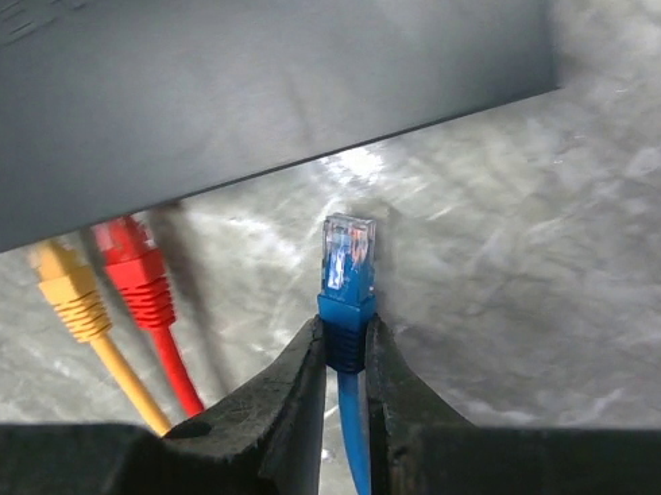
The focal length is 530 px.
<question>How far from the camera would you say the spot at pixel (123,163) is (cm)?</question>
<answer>about 12.8 centimeters</answer>
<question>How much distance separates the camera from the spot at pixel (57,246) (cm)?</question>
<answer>about 16.0 centimeters</answer>
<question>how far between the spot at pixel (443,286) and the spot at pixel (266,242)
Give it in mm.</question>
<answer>about 51 millimeters</answer>
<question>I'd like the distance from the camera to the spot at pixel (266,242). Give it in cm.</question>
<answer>about 15.2 centimeters</answer>
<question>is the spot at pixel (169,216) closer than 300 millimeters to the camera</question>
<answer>yep</answer>
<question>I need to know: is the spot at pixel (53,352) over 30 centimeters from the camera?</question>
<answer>nope</answer>
